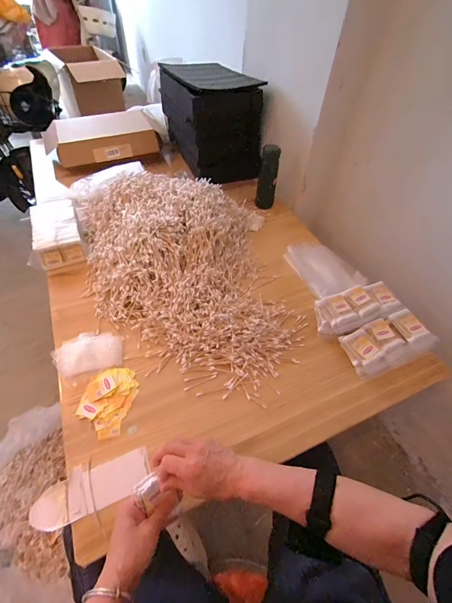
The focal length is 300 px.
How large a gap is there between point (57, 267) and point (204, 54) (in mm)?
1789

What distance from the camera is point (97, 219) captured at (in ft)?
2.86

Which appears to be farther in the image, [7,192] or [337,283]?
[7,192]

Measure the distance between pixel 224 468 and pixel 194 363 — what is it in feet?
0.85

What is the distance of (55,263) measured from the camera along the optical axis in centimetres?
77.7

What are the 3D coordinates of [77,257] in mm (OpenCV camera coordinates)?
(-391, -115, 786)

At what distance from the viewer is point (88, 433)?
54.6cm

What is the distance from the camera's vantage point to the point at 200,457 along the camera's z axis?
1.296 ft

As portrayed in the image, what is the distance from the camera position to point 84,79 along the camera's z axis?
202.9 cm

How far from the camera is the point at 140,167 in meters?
1.00

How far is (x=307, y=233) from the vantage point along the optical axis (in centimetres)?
85.2

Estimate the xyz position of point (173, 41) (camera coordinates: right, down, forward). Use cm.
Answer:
(-34.3, -168.7, 193.9)

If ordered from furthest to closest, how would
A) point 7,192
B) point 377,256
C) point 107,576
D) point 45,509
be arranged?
1. point 7,192
2. point 377,256
3. point 45,509
4. point 107,576

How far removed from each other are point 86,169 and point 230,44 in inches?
46.91

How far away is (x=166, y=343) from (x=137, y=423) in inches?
6.63

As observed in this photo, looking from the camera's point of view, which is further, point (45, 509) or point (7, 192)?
point (7, 192)

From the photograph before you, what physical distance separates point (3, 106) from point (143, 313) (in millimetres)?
1426

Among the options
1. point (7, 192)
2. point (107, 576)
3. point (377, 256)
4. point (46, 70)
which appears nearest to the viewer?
point (107, 576)

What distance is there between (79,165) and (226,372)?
0.98 meters

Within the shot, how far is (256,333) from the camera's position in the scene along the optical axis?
65.4 cm

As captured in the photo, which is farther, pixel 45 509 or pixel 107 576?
pixel 45 509

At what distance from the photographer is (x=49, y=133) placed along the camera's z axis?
4.002 ft

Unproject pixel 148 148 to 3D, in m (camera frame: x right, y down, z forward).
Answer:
(-0.283, -0.557, 1.087)
